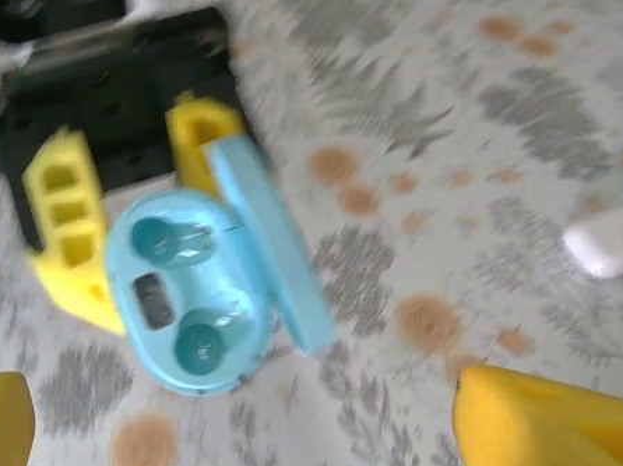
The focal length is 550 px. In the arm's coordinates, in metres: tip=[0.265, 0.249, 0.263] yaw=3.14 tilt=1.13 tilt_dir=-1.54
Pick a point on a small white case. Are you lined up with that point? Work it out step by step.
Small white case: pixel (616, 242)
Spot straight below the gripper: below the image
Gap right in the image ≈ 0.231 m
Gap up in the image ≈ 0.163 m
Image right, in the arm's axes = (cos(yaw), sin(yaw)) = (cos(3.14), sin(3.14)) = (-1.000, 0.002)
Image up, in the arm's axes = (-sin(yaw), cos(yaw)) = (-0.002, -1.000)
Move = gap right × image right + gap up × image up = 0.231 × (-1.000, 0.002) + 0.163 × (-0.002, -1.000) = (-0.231, -0.163) m
Goal = tip + move = (0.265, 0.249) + (-0.231, -0.163) = (0.034, 0.086) m
Distance to move = √((-0.231)² + (-0.163)²) = 0.283 m
Lined up (within 0.02 m)? 0.283 ≥ 0.02, so no
